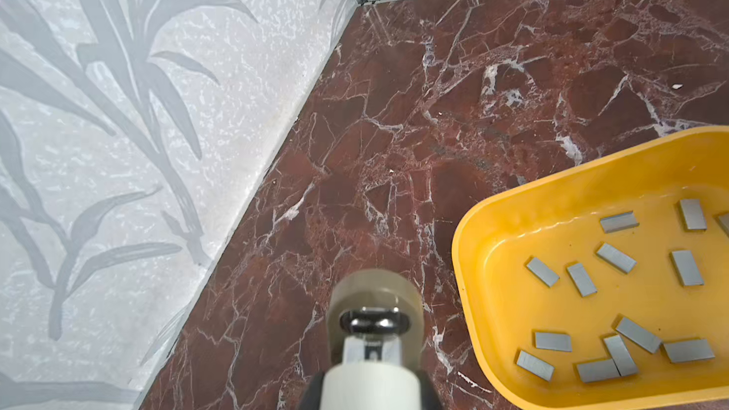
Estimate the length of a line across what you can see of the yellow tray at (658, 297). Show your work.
Actual size ≈ 17.3 cm
Edge pixels: (639, 145), (672, 404)
Size in pixels = √((672 − 639)² + (404 − 145)²) = 261 px
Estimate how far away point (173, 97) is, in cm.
48.6
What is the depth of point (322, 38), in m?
0.689
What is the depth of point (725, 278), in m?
0.260
